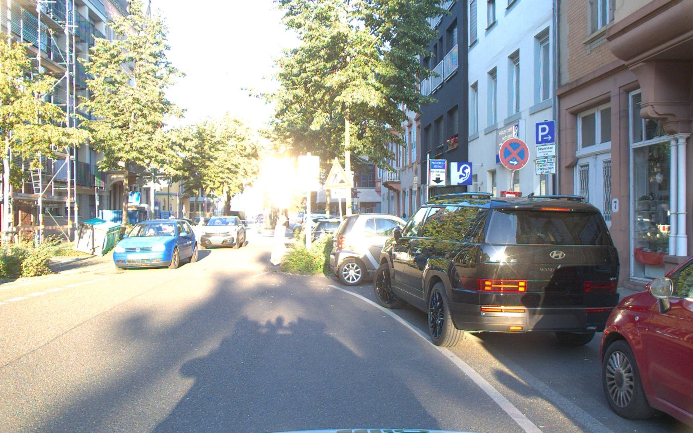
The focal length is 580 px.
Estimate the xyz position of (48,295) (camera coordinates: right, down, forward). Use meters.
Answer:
(-6.04, 1.56, 11.59)

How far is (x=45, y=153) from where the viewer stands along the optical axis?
627 inches

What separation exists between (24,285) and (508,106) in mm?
14676

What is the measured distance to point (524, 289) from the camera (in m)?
6.00

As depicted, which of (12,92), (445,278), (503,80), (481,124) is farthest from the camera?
(481,124)

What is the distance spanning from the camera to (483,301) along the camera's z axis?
237 inches

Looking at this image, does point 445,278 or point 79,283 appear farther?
point 79,283

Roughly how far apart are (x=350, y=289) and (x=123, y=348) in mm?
5883

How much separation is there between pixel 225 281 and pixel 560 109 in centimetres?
937

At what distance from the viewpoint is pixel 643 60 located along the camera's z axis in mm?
9660

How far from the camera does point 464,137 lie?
23517 mm

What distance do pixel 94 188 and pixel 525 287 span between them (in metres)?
35.7

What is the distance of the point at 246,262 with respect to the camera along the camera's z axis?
19861 mm

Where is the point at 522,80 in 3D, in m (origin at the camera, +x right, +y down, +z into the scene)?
(5.19, -3.85, 17.80)

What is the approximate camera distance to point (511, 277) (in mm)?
6041

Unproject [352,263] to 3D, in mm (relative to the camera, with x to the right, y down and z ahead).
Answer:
(-3, 1069, 12789)

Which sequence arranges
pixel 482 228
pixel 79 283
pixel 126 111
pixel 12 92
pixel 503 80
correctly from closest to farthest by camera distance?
pixel 482 228, pixel 79 283, pixel 12 92, pixel 503 80, pixel 126 111

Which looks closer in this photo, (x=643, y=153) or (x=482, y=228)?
(x=482, y=228)

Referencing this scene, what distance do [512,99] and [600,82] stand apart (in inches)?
234

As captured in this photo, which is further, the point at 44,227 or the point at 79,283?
the point at 44,227

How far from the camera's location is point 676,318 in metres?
3.98

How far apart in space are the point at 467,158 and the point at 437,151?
5255 mm

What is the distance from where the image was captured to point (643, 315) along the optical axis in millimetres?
4426
